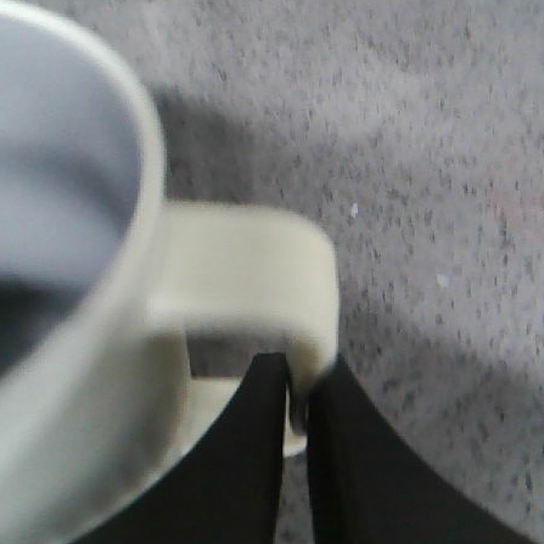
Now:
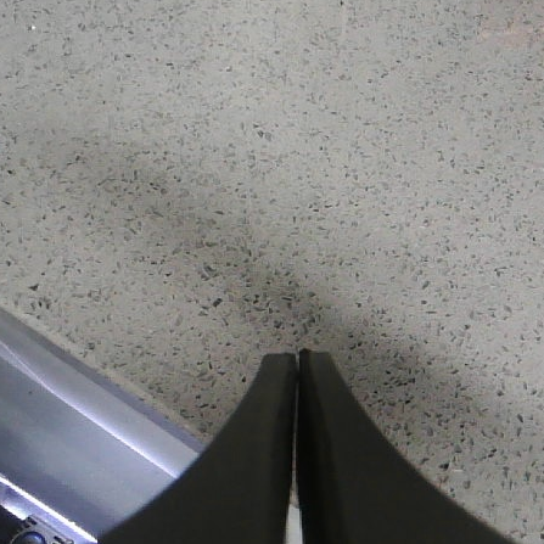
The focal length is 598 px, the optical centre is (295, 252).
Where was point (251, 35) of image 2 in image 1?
out of view
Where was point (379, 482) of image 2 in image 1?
on the gripper
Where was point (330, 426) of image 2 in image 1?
on the gripper
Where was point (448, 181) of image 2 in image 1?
out of view
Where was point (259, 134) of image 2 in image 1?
out of view
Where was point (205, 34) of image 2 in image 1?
out of view
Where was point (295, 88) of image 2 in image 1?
out of view
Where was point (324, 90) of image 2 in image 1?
out of view
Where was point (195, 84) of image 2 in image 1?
out of view
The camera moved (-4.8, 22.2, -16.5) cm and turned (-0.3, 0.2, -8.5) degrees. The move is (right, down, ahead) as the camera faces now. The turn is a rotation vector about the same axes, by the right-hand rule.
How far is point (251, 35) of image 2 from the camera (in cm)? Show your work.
Same point in image 1: out of view, so can't triangulate
Depth by eye ≈ 27.5 cm
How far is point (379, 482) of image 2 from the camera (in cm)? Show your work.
Same point in image 1: it moves with the camera, so can't triangulate
Depth by eye ≈ 7.1 cm
